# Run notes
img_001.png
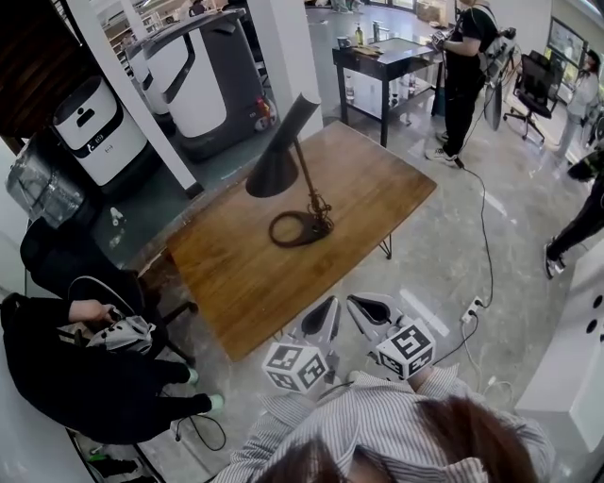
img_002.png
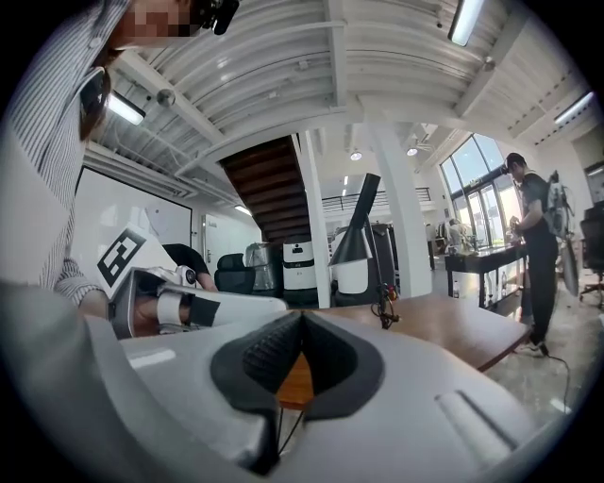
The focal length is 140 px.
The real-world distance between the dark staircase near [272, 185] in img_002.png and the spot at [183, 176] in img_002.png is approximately 5.5 ft.
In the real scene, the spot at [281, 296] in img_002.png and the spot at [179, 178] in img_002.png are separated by 9.4 ft, point to point.
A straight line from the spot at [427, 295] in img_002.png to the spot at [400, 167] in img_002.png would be 3.8 ft long.
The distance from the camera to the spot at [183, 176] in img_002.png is 6.5 ft.
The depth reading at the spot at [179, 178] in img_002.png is 6.6 ft.
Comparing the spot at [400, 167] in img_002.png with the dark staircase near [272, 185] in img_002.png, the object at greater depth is the dark staircase near [272, 185] in img_002.png.
